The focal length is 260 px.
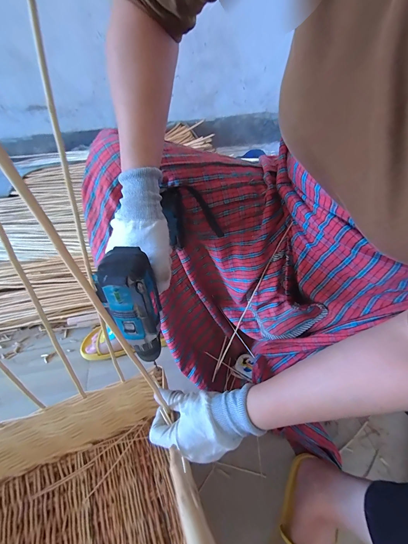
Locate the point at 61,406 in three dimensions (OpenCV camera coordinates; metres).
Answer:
(-0.217, 0.205, 0.396)

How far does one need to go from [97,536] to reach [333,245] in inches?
24.07

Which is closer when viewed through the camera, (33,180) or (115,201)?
(115,201)

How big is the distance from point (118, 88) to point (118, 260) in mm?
184

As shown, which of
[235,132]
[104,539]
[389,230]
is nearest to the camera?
[389,230]

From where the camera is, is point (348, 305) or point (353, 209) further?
point (348, 305)

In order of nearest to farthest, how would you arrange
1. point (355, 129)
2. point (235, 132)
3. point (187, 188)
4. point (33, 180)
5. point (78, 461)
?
point (355, 129), point (187, 188), point (78, 461), point (33, 180), point (235, 132)

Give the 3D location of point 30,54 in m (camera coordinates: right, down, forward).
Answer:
(-0.747, -0.937, 1.120)

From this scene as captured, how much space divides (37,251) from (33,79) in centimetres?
87.7

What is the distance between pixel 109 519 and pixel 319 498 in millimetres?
361

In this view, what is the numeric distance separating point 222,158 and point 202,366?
0.446 metres

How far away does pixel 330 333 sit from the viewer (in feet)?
1.183

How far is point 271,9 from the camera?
1.211 meters

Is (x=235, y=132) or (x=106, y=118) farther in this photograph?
(x=235, y=132)

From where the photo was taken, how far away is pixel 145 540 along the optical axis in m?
0.441

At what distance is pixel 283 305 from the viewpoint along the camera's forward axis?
1.604ft

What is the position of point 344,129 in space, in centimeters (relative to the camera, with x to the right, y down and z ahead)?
(11.0, -11.1, 20.3)

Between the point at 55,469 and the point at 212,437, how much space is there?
1.268ft

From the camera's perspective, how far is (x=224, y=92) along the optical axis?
1413mm

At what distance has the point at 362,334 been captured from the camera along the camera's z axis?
29.8 cm

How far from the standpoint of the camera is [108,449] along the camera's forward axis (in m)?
0.518

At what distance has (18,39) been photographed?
1.078 m

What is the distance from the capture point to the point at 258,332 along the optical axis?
51.6 centimetres
